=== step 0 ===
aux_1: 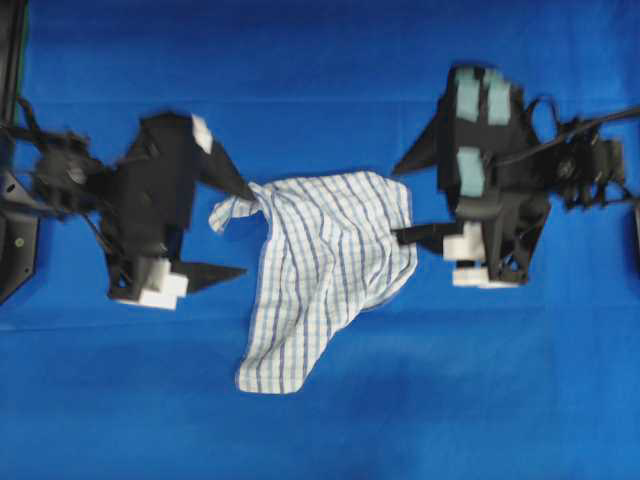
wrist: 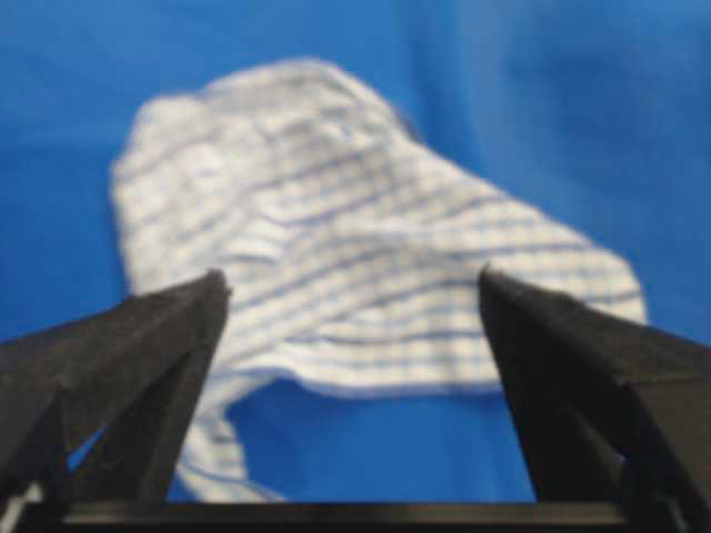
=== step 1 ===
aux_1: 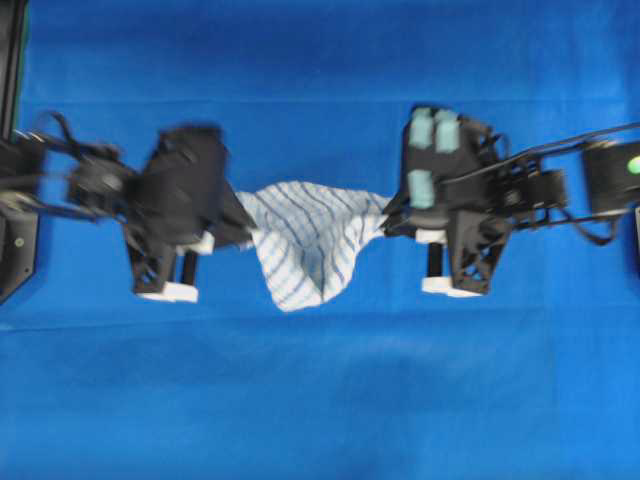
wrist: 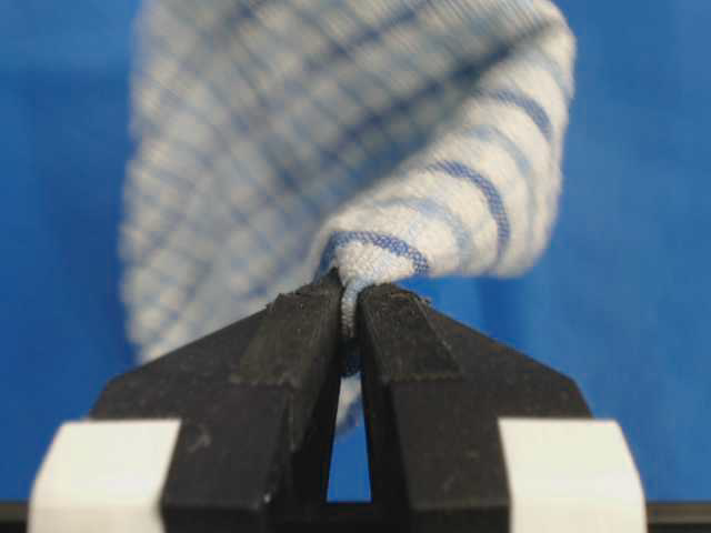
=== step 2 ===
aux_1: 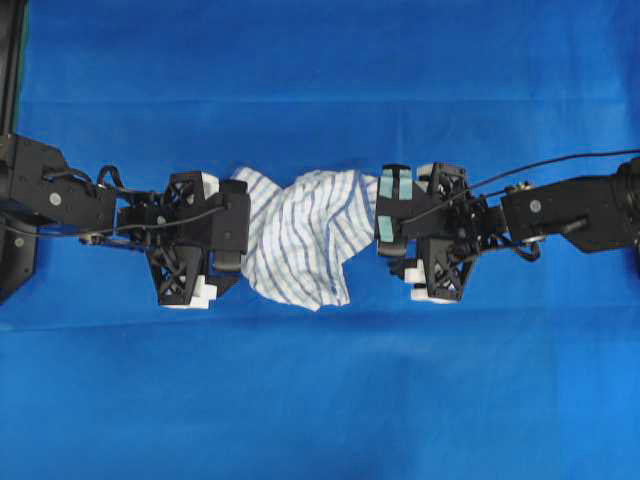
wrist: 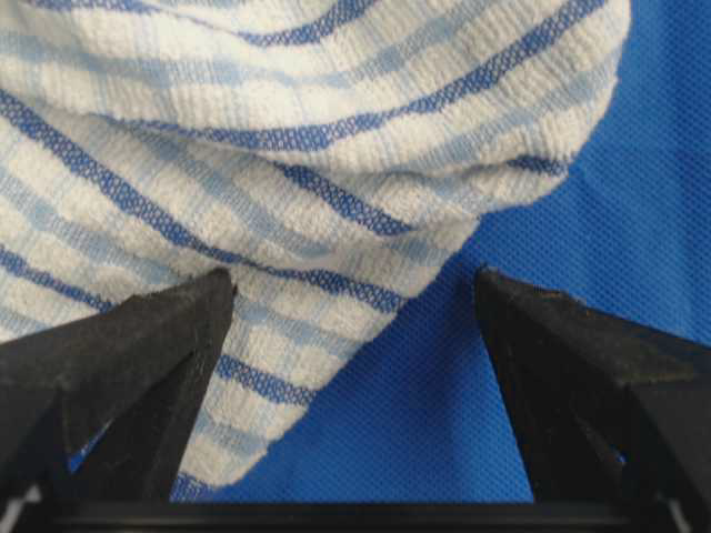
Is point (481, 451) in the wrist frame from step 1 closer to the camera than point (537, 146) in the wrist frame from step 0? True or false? true
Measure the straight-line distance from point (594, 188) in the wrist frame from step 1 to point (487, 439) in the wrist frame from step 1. 12.1 in
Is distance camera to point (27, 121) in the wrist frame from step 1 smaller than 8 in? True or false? false
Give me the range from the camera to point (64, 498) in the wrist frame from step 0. 3.7 in
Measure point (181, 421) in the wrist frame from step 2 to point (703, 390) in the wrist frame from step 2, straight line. 3.6 in
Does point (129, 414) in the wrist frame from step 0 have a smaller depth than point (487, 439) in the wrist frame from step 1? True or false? false
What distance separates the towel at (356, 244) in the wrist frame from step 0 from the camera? 14.6 in
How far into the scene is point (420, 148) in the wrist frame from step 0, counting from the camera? 15.7 in
